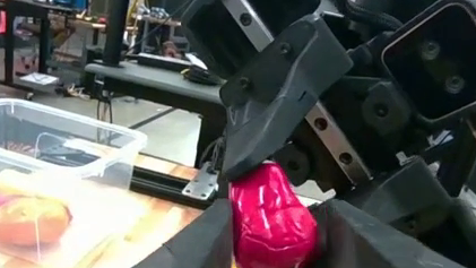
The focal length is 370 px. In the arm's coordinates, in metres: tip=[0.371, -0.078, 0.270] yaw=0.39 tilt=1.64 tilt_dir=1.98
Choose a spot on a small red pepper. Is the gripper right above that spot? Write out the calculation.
Small red pepper: at (275, 225)
Where the gripper would land: (281, 214)
Offset right in the image ≈ -0.003 m
Offset up in the image ≈ -0.013 m
Image right, in the arm's axes = (cos(yaw), sin(yaw)) = (cos(0.39), sin(0.39)) = (0.925, 0.380)
Image up, in the arm's axes = (-sin(yaw), cos(yaw)) = (-0.380, 0.925)
Move = offset right × image right + offset up × image up = -0.003 × (0.925, 0.380) + (-0.013) × (-0.380, 0.925) = (0.002, -0.013) m
Goal = tip + move = (0.371, -0.078) + (0.002, -0.013) = (0.373, -0.091) m
Distance to move = √(0.002² + (-0.013)²) = 0.013 m
Lined up (within 0.02 m)? 0.013 < 0.02, so yes
